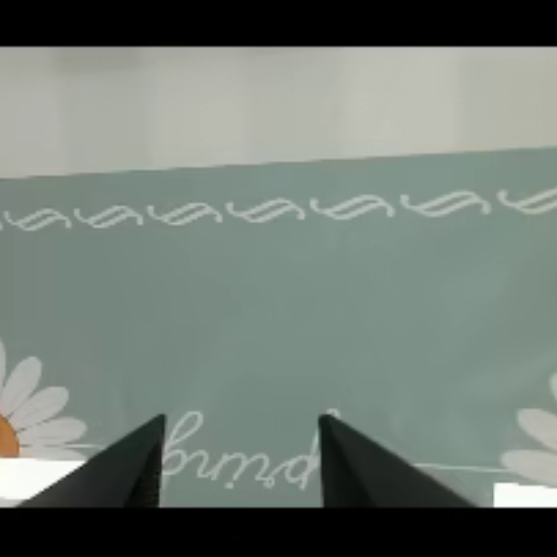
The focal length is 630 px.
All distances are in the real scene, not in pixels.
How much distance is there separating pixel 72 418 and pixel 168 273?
0.333 feet

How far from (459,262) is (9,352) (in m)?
0.228

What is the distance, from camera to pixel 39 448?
1.100ft

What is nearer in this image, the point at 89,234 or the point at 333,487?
the point at 333,487

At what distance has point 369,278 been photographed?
10.95 inches

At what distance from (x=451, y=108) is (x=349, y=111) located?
0.129 ft

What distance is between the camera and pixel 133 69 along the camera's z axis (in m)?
0.273

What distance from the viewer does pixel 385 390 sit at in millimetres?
290

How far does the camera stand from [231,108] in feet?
0.887

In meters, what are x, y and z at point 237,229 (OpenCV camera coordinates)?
(-0.019, -0.022, 0.284)

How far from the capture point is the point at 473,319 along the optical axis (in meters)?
0.275

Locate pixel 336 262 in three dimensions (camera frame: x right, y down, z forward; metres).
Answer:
(0.025, -0.007, 0.279)

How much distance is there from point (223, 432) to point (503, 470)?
131 millimetres

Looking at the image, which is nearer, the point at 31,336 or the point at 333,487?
the point at 333,487

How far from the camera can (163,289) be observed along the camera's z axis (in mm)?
298

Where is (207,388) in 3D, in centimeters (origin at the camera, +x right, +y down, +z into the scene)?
(-3.5, 5.4, 30.6)

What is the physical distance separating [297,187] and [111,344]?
12.2 centimetres

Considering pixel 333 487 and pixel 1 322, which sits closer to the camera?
pixel 333 487

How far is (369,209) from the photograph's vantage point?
10.68 inches

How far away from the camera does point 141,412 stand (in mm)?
317

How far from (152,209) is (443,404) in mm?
159
